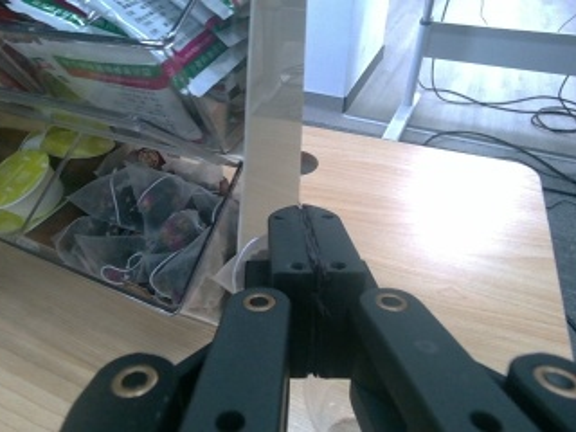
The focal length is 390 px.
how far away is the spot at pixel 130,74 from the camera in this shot 0.172 meters
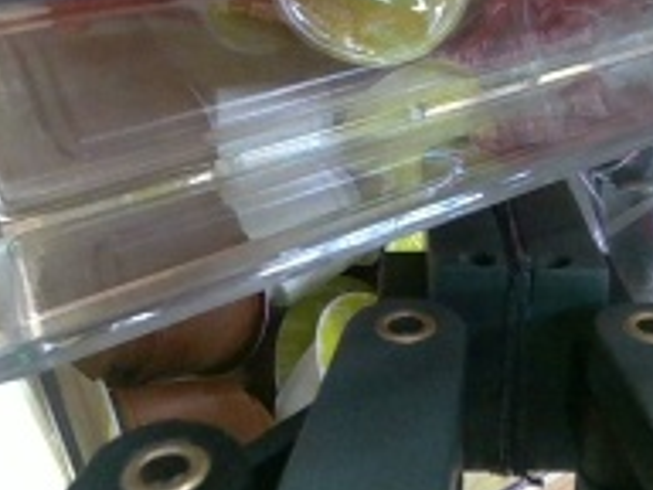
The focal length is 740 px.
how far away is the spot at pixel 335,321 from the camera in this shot 0.176 meters
